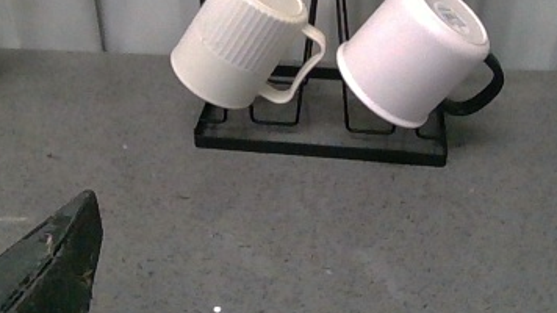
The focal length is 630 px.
sideways move to the cup at (252, 13): left 0.040 m
axial distance tip to the cup at (252, 13): 0.352 m
